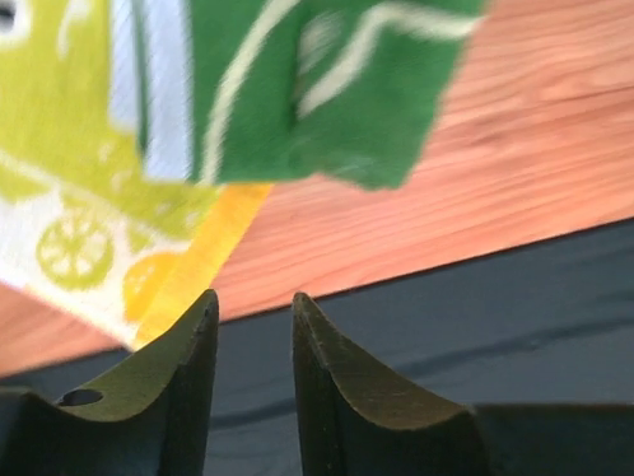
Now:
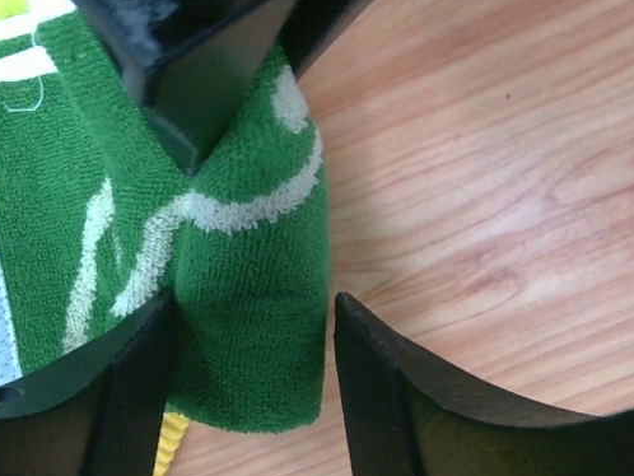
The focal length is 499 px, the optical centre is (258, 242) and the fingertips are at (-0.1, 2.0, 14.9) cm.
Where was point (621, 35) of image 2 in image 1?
[607, 1]
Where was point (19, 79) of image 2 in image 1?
out of view
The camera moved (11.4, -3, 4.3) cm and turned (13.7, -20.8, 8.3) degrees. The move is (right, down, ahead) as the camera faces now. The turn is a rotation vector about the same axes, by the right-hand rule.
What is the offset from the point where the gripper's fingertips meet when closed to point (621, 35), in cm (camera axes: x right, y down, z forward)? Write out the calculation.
Same point in image 1: (607, 1)
Lens distortion: small
Without the rotation = (607, 1) rotated by (-13.7, 20.8, -8.3) degrees = (863, 0)
Disparity in x = 863 − 621 = 242 px
Pixels from centre = 863 − 258 = 605 px
Depth = (focal length × move right − pixels from centre × move ahead) / disparity = (499 × 11.4 − 605 × 4.3) / 242 = (5688.6 − 2601.5) / 242 = 3087.1 / 242 = 12.8 cm
Right of the camera ≈ 9.5 cm
Down from the camera ≈ -5.4 cm
From the fingertips = (right, down, depth) − fingertips = (9.5, -5.4, 12.8) − (-0.1, 2.0, 14.9) = (9.6, -7.4, -2.1) cm
Between the fingers? no
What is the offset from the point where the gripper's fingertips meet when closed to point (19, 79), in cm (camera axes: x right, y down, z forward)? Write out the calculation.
Same point in image 1: out of view, so can't triangulate
Estimated depth ≈ 15.3 cm
Right of the camera = (x − centre x) × depth / focal length = (19 − 258) × 15.3 / 499 = -7.3 cm
Down from the camera = (y − centre y) × depth / focal length = (79 − 242) × 15.3 / 499 = -5.0 cm
From the fingertips = (right, down, depth) − fingertips = (-7.3, -5.0, 15.3) − (-0.1, 2.0, 14.9) = (-7.2, -7.0, 0.4) cm
Between the fingers? no
